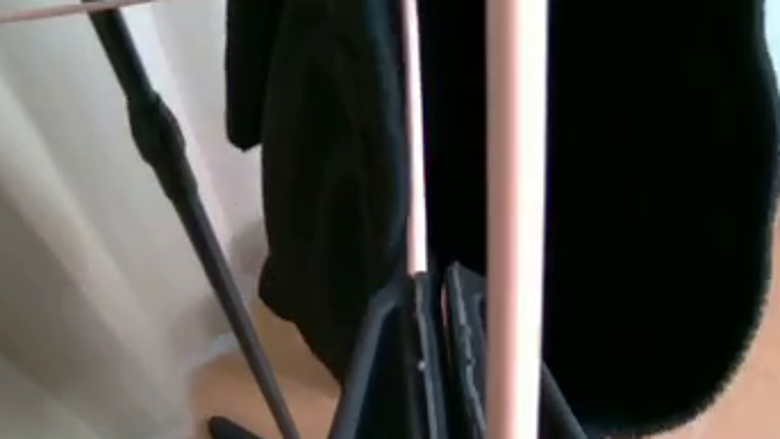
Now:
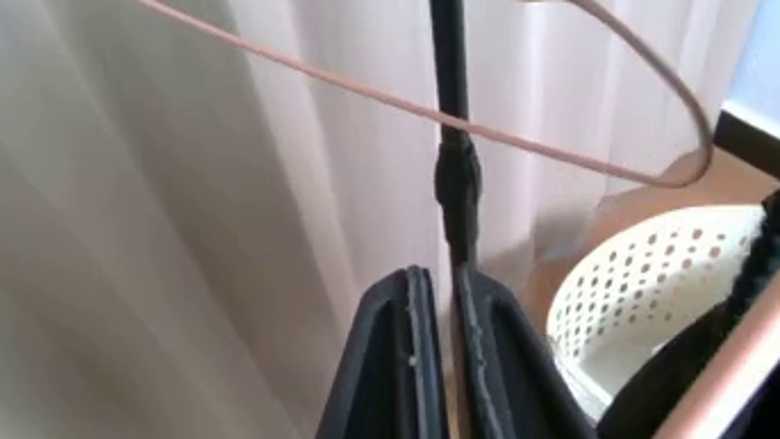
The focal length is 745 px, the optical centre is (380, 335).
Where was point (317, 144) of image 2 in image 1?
[32, 138]
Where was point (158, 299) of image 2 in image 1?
out of view
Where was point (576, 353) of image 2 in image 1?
hidden
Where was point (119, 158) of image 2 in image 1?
out of view
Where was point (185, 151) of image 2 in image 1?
out of view
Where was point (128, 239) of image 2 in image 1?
out of view
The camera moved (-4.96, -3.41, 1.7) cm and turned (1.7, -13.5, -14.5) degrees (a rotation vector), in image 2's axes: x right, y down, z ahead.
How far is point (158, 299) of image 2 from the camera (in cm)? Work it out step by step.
In image 1: out of view, so can't triangulate
Depth by eye ≈ 77.7 cm
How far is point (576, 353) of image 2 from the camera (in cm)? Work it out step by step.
In image 1: hidden, so can't triangulate
Depth by eye ≈ 126.5 cm
